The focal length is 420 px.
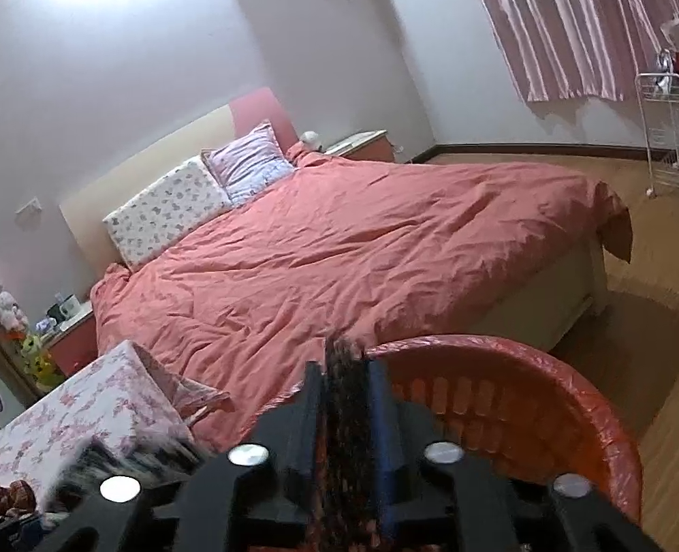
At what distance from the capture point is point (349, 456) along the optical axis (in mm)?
98

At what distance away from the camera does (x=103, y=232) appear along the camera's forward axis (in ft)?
6.863

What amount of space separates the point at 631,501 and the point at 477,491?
0.476 feet

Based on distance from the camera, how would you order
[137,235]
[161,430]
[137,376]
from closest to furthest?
[161,430]
[137,376]
[137,235]

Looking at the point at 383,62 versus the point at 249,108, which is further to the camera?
the point at 383,62

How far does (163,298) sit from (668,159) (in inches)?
94.06

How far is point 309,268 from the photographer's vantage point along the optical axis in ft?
3.796

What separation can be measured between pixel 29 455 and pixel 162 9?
2562 millimetres

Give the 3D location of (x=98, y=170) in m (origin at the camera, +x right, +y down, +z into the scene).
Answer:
(-1.389, -0.597, 2.084)

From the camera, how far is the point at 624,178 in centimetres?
169.3

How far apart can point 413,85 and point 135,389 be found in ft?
10.043

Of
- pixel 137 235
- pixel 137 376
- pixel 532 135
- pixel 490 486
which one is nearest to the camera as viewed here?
pixel 490 486

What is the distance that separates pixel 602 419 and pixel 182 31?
271.9 centimetres

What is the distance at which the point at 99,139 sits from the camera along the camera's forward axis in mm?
2051

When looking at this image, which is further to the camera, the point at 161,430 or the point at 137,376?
the point at 137,376

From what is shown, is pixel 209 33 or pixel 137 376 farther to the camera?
pixel 209 33

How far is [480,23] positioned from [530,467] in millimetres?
2612

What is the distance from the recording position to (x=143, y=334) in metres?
1.237

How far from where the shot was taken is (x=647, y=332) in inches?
37.94

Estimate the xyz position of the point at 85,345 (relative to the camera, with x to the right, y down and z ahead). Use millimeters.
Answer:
(-1343, 372, 1915)

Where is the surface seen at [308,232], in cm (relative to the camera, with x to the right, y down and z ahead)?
(-10.4, -14.7, 142.5)

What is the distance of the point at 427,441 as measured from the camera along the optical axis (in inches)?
3.26

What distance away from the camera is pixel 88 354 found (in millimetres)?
1921
